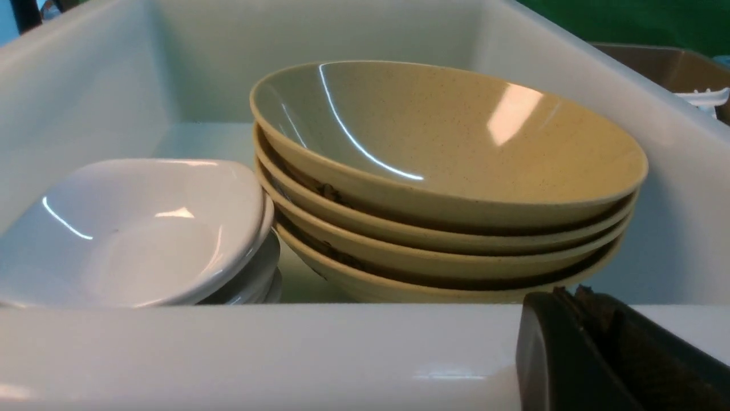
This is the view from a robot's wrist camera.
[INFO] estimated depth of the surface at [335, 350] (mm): 123
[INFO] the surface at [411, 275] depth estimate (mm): 245
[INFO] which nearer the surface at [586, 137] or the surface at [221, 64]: surface at [586, 137]
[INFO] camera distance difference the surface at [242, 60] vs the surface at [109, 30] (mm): 120
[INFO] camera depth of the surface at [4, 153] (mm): 304
